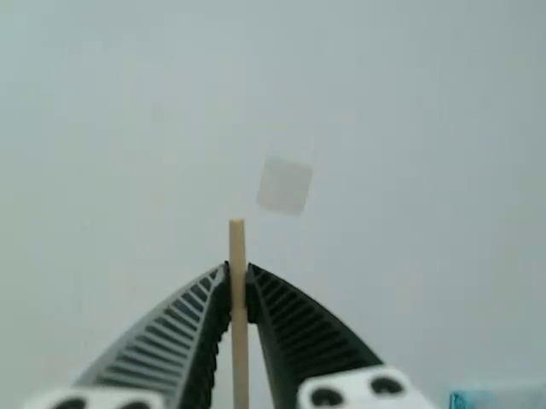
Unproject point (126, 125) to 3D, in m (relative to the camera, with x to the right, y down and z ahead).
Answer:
(-0.135, -0.077, 0.359)

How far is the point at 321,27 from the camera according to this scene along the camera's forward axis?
0.396m

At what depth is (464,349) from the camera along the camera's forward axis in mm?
478

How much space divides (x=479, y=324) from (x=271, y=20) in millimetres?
427

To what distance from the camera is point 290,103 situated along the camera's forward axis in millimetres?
397

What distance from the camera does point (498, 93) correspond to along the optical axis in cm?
43.9

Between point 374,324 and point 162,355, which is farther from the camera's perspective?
point 374,324

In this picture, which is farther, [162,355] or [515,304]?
[515,304]

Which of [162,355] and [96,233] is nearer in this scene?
[162,355]

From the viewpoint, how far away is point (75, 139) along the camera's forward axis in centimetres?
35.0

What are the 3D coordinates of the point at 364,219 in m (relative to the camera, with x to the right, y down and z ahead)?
(0.104, 0.012, 0.435)

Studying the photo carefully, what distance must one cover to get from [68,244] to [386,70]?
1.199ft

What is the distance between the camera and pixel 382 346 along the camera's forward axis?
0.457m

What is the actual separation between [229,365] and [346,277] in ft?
0.523

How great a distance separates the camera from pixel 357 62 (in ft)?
1.340

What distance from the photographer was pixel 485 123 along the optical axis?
1.450ft

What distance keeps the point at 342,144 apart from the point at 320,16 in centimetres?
13.1

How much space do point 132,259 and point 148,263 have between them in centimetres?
1.5

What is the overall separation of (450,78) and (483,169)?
0.113 m

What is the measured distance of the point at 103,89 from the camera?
13.84 inches

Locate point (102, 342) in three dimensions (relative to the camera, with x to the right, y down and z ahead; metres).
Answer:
(-0.165, 0.130, 0.377)
